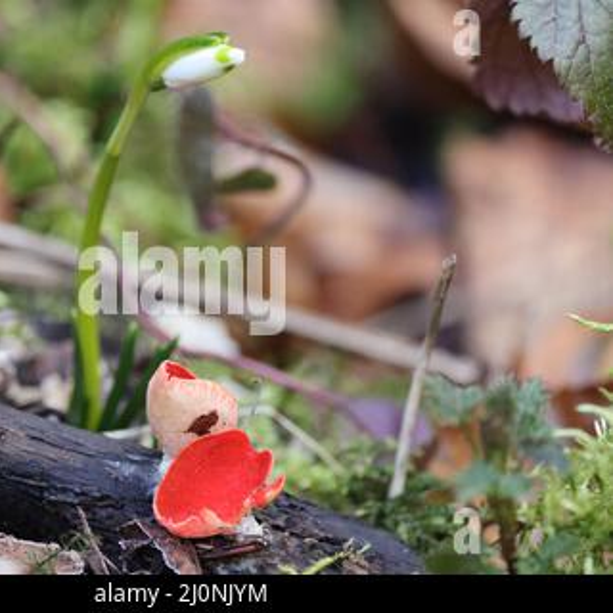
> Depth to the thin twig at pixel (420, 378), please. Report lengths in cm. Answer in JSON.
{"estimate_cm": 51.5}
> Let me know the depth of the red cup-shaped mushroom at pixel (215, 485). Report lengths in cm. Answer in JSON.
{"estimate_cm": 44.4}
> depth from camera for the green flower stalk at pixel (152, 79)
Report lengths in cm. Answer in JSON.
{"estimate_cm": 48.4}
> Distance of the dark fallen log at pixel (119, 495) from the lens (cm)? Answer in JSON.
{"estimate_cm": 45.0}
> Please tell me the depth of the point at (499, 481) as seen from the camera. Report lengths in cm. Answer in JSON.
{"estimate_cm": 41.6}
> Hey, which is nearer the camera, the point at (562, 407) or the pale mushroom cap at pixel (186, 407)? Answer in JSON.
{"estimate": "pale mushroom cap at pixel (186, 407)"}
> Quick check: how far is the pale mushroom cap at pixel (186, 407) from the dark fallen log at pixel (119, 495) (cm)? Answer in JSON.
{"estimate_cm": 2.8}
